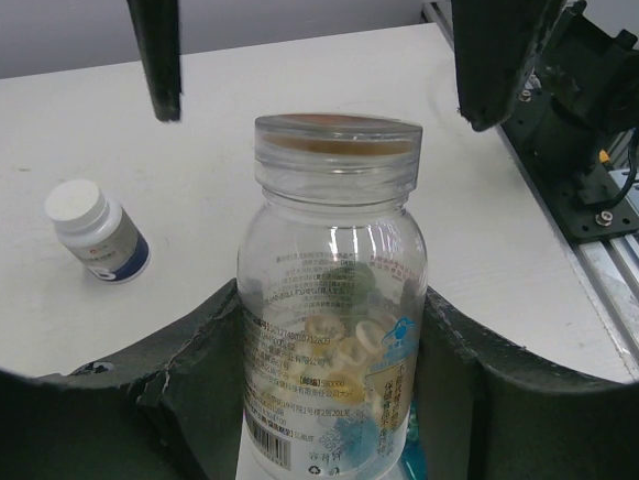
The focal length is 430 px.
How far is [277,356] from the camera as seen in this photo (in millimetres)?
105

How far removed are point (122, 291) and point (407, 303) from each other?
326 millimetres

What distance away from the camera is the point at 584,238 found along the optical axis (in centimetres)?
36.9

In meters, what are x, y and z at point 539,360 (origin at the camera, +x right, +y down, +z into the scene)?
(0.042, 0.023, 0.081)

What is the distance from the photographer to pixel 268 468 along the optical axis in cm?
12.0

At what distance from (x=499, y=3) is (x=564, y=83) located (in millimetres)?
287

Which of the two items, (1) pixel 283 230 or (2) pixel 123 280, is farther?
(2) pixel 123 280

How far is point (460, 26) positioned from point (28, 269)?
410mm

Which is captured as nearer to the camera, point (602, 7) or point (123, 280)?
point (602, 7)

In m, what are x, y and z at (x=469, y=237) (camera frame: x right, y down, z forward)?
(0.134, -0.002, 0.382)

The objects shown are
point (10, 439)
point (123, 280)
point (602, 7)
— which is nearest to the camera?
point (10, 439)

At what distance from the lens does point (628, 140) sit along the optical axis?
41.9 cm

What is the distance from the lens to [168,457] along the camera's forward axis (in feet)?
0.239

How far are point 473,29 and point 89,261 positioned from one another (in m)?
0.327

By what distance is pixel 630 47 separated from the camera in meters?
0.286

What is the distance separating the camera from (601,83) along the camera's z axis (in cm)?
30.6

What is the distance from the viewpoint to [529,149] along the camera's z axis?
1.381 ft

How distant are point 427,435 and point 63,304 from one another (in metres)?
0.350

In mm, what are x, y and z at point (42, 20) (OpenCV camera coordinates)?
(-343, -272, 536)

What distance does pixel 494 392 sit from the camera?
6.7 centimetres

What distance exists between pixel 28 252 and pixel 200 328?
38.0 centimetres

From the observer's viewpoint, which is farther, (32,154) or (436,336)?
(32,154)

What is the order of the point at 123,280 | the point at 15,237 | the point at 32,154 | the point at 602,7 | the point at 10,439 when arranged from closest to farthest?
the point at 10,439
the point at 602,7
the point at 123,280
the point at 15,237
the point at 32,154
